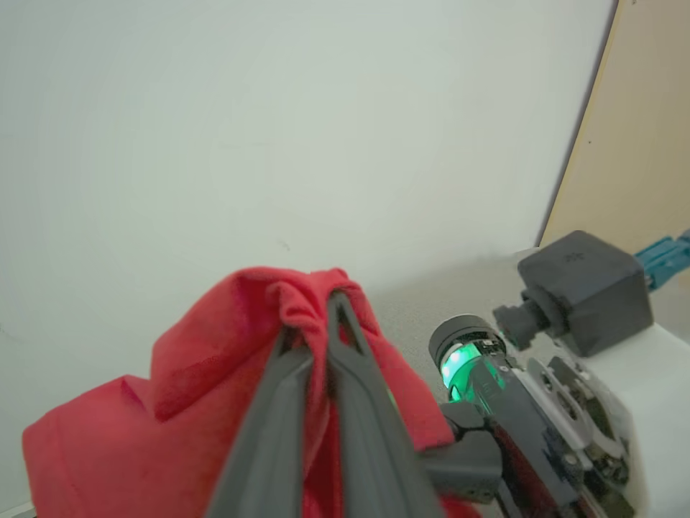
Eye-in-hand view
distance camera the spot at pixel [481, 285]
79.9 cm.
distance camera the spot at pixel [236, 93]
51.8 cm.
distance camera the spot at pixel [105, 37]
38.4 cm.
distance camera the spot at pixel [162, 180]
47.6 cm.
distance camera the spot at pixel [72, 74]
37.2 cm.
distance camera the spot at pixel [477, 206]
115.6 cm.
